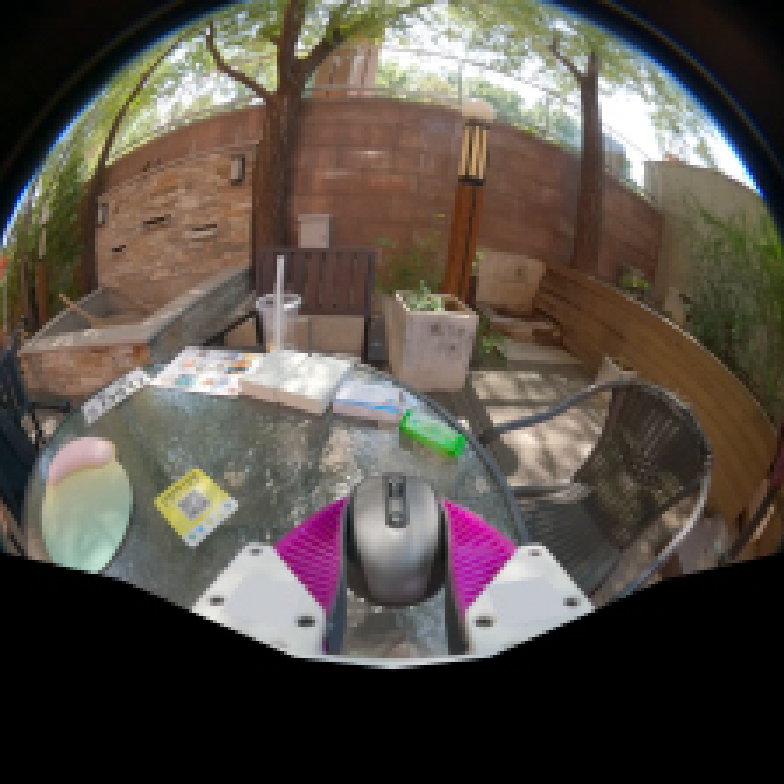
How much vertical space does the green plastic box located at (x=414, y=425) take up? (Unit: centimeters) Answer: 1.8
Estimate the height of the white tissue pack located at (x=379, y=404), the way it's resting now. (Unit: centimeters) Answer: 1.8
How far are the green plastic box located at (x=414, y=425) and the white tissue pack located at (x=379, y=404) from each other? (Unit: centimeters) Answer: 6.5
